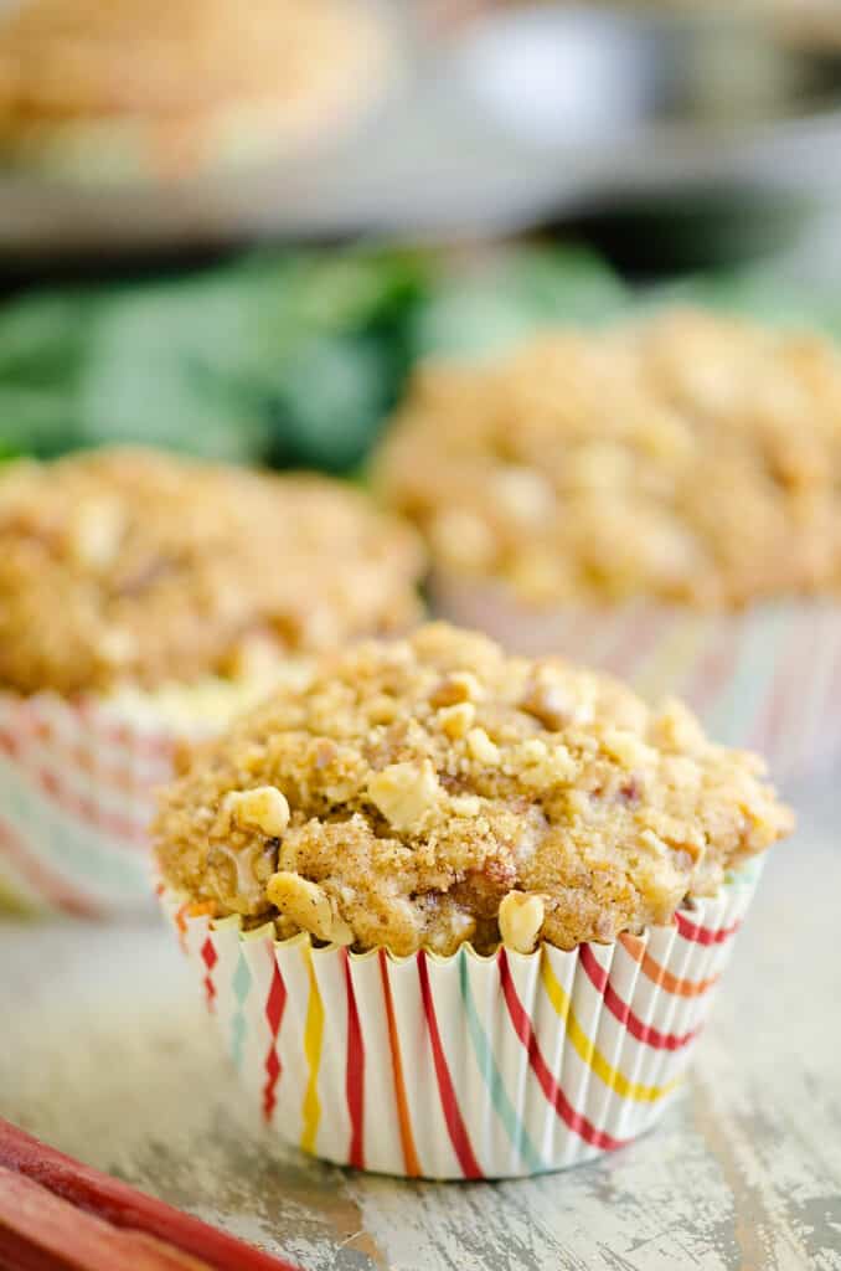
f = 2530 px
Query: Which is further off, the colorful striped wrapper at 460,1038 or the spot at 61,634?
Result: The spot at 61,634
Query: Looking at this photo, what's the depth of the muffin at 459,904 (centimetres)?
Result: 29.4 cm
Query: How far apart, point to point, are the spot at 749,989 and the colorful striped wrapper at 460,1038 (centimetres)?
Result: 7.0 cm
Query: Depth check: is the spot at 241,561 in front of the spot at 514,715 from the camera's point of view? Answer yes or no.
Result: No
Query: What is the depth value of the spot at 749,989 (centimetres)?
Result: 35.5 cm
Query: Determine the distance from the muffin at 459,904 to the spot at 61,634. In centimetres, please.
Result: 10.2 cm
